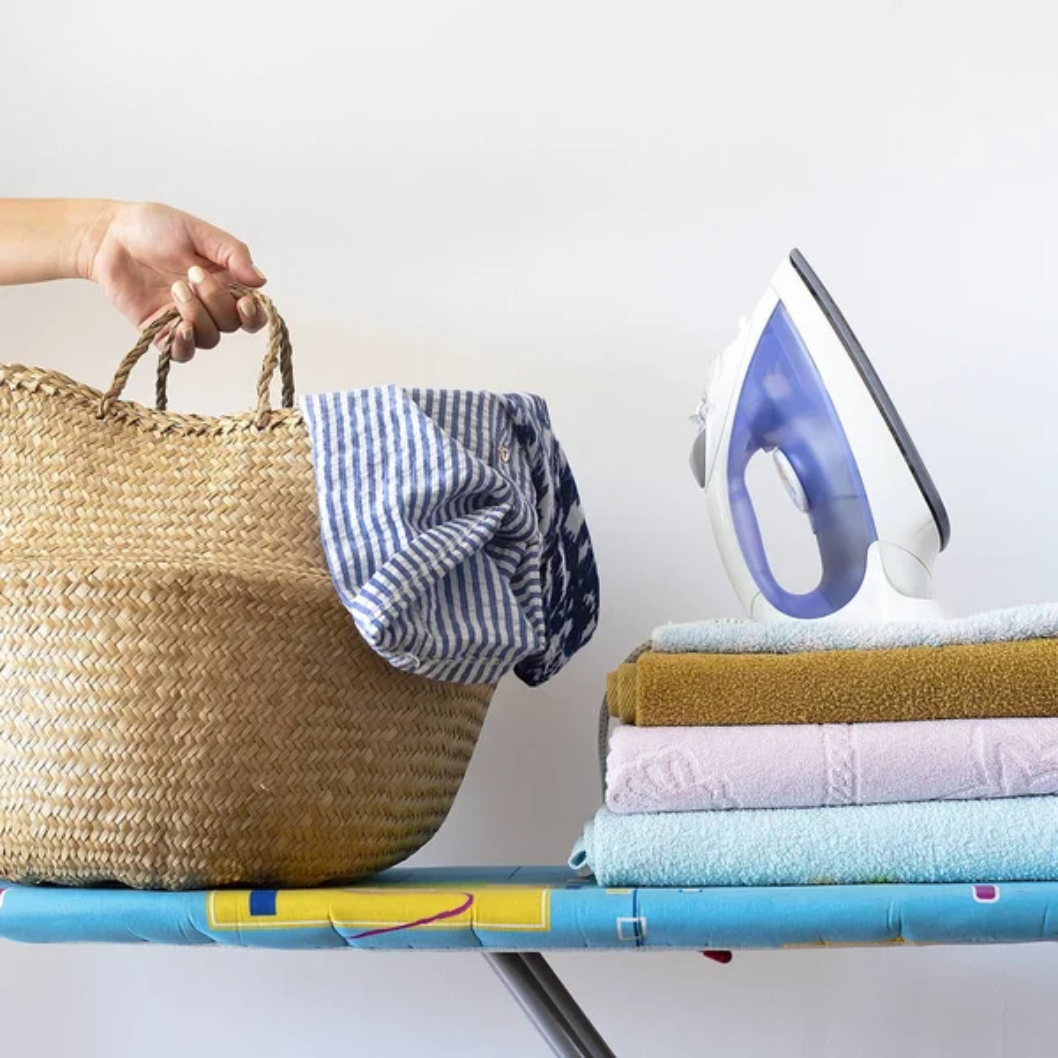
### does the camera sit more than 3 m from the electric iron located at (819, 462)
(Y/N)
N

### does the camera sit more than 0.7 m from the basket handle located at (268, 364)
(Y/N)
Y

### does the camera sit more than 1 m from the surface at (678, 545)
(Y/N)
Y

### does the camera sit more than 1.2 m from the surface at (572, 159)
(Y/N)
Y

